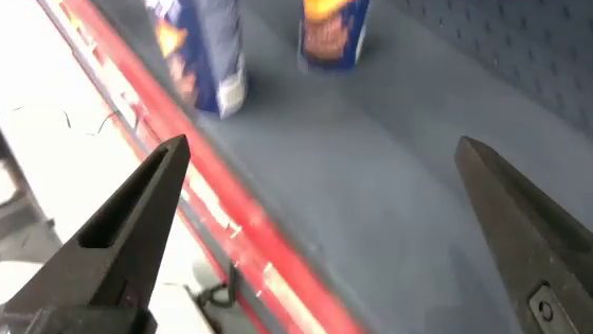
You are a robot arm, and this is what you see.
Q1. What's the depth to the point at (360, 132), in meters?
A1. 0.337m or so.

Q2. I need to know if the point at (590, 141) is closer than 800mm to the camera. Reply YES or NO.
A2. YES

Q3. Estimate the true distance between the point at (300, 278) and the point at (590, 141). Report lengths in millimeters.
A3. About 313mm.

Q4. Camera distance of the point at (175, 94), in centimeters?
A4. 35.2cm from the camera.

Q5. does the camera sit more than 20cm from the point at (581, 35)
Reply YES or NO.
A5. YES

